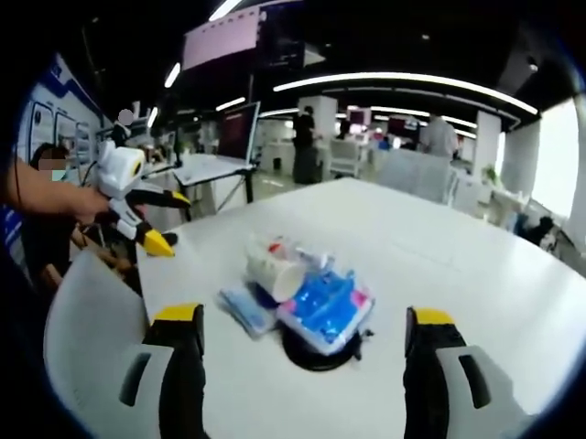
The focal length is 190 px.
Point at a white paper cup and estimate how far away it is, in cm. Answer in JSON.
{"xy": [279, 276], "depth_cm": 27.6}
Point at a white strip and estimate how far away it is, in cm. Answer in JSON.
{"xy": [375, 75], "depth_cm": 291.5}
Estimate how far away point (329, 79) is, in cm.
364.7
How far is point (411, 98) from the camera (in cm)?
406.4
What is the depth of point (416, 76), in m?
2.376
